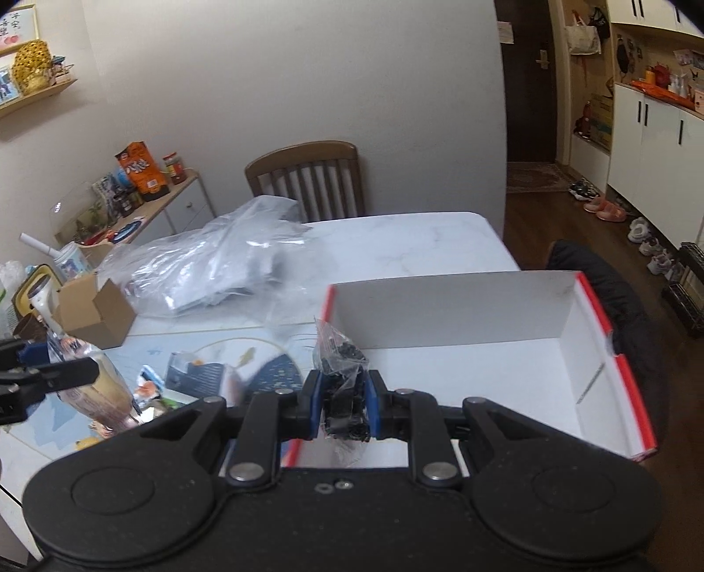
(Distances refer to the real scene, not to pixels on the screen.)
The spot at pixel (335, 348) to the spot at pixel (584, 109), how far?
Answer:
295.7 cm
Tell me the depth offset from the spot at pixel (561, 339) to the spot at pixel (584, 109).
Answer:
141.8 cm
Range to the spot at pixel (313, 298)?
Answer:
51.0 cm
